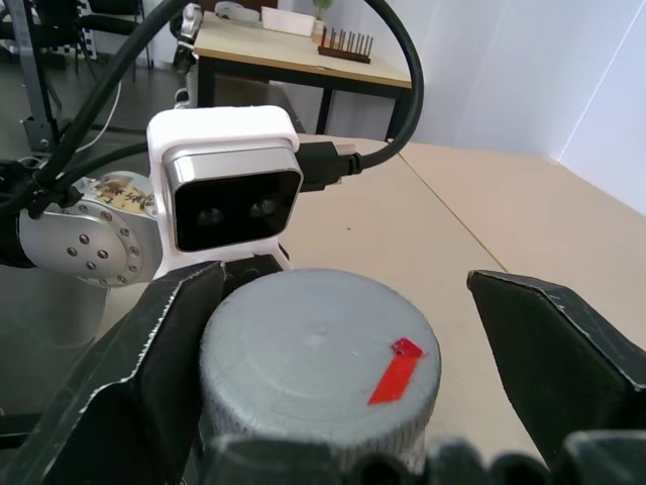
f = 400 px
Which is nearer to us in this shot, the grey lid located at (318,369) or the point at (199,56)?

The grey lid located at (318,369).

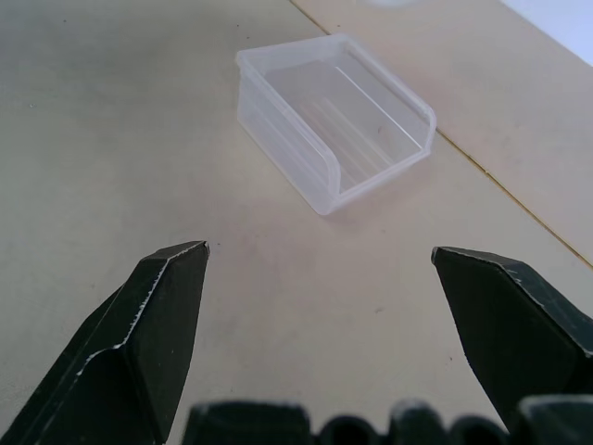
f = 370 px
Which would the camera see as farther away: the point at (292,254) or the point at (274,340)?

The point at (292,254).

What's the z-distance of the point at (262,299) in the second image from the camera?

17.3 cm.

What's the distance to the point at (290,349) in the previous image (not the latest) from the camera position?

7.4 cm.

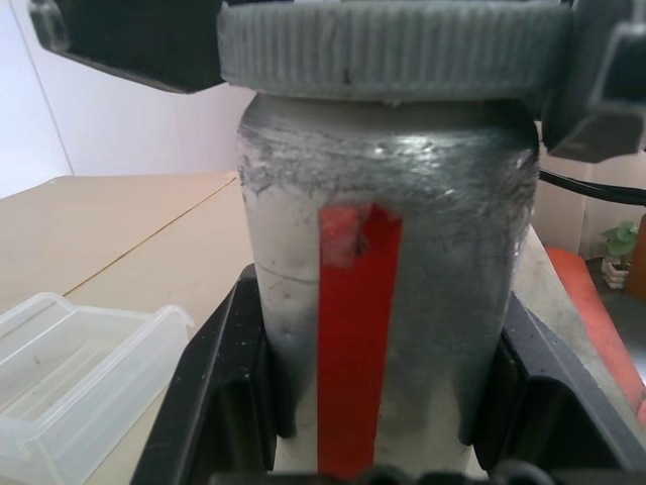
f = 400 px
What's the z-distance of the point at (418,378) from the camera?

6.0 cm.

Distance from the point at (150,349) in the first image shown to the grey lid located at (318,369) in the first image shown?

2.8 cm.

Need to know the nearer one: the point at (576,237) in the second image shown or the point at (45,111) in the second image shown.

The point at (45,111) in the second image shown.

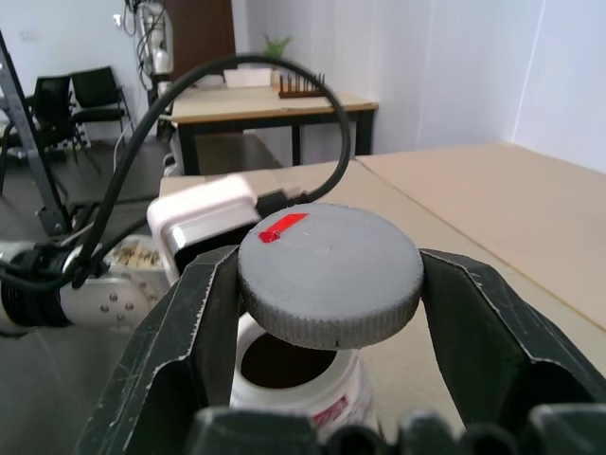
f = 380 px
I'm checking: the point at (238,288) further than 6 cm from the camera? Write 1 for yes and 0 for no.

1

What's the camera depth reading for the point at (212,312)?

7.3 cm.

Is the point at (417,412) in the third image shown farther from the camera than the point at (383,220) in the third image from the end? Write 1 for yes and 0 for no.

0

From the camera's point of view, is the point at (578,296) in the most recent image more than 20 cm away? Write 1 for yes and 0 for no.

1

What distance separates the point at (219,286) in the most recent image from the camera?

8.1 cm.

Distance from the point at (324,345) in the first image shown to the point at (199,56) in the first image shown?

120.8 cm.

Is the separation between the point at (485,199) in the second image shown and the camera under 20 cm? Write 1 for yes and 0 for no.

0

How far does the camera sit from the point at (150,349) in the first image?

6.1 cm.

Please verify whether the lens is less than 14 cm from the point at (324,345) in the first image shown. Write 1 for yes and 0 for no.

1

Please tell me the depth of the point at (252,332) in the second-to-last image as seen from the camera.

6.6 cm.

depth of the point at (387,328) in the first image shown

8.0 cm.

